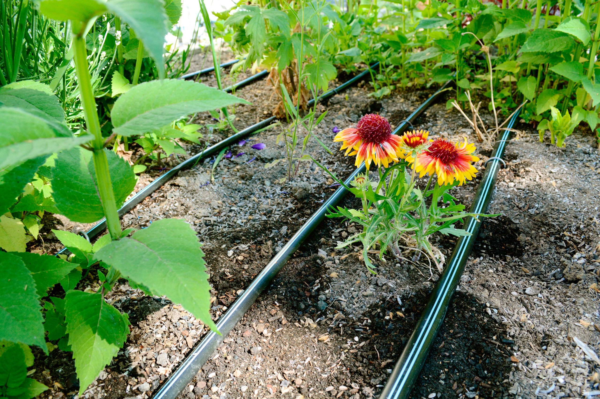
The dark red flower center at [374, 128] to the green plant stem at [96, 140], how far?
29.1cm

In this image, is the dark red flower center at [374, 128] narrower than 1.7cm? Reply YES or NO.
NO

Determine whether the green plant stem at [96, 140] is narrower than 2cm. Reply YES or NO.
YES

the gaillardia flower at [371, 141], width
7.3cm

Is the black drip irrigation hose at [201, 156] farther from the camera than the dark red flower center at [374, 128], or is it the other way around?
the black drip irrigation hose

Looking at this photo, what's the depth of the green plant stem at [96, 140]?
37.4cm

